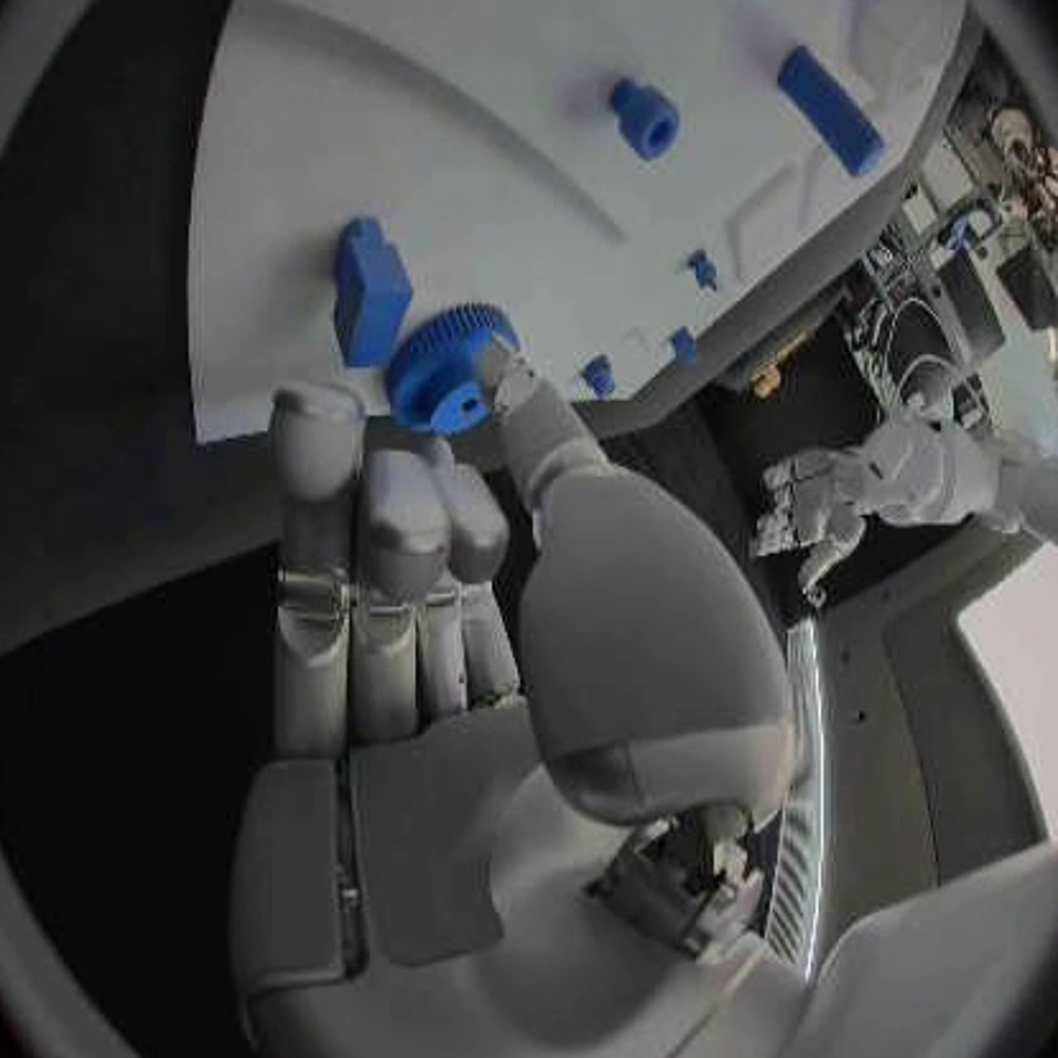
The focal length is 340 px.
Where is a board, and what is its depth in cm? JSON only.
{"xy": [511, 126], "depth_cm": 6.7}
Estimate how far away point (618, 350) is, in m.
0.241
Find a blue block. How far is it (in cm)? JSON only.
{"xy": [370, 289], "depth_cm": 6.3}
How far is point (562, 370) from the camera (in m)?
0.220
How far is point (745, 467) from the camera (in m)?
2.502
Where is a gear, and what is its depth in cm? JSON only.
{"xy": [449, 365], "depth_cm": 12.7}
